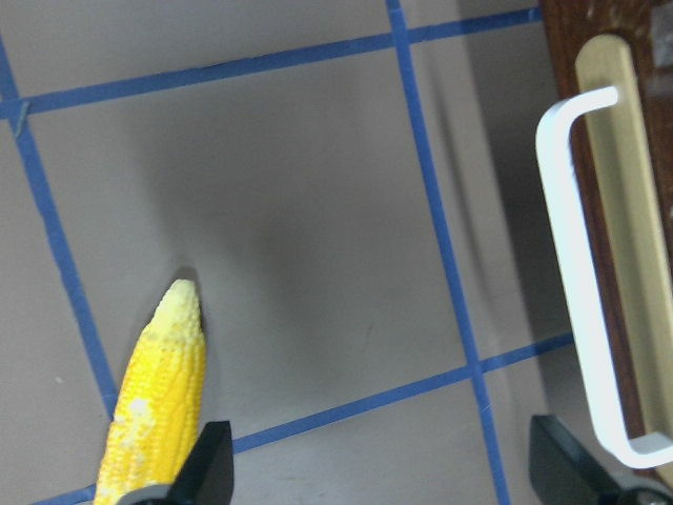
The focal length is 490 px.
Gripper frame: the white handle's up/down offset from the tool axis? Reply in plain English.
You need 3.5 cm down.
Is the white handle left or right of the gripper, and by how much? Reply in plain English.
About 12.2 cm right.
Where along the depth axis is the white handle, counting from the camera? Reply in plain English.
It's roughly 21.4 cm from the lens.
